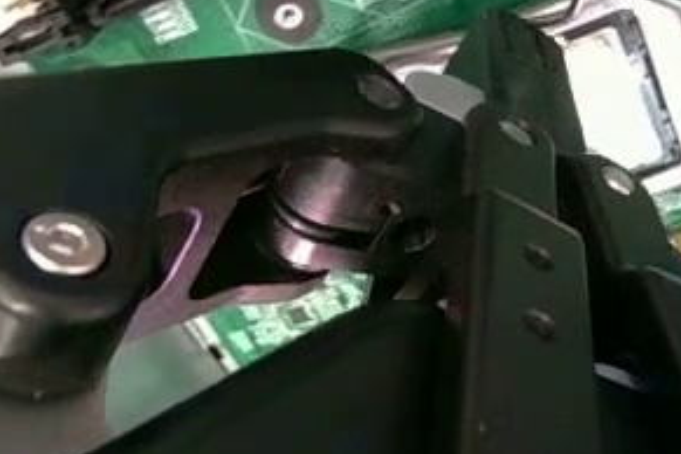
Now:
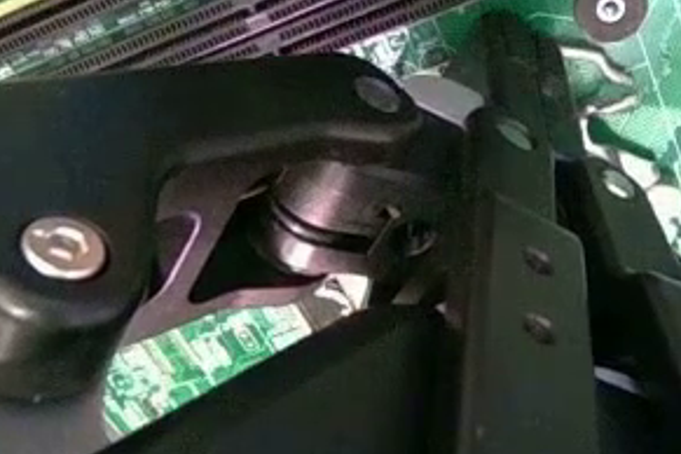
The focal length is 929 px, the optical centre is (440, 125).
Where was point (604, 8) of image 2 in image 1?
out of view
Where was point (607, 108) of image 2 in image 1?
out of view
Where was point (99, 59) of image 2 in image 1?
out of view
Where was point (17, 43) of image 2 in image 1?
out of view
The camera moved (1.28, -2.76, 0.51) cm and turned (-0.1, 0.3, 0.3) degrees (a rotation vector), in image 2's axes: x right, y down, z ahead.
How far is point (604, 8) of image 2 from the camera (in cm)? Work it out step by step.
Match in image 1: out of view, so can't triangulate
Depth ≈ 15.3 cm
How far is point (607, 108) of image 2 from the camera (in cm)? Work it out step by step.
Match in image 1: out of view, so can't triangulate
Depth ≈ 16.2 cm
